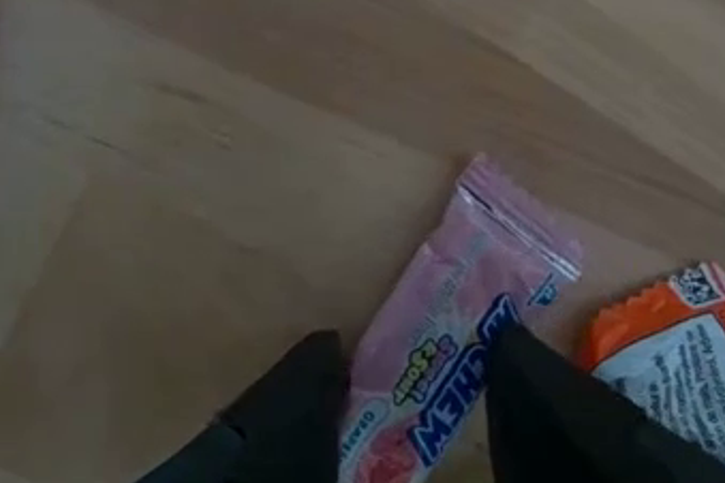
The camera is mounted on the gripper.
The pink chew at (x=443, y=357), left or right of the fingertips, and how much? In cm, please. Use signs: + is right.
0.8
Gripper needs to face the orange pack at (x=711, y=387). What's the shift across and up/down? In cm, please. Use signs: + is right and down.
5.0, 0.6
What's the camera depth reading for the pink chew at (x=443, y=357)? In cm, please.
11.2
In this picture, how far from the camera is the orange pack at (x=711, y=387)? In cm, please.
11.0
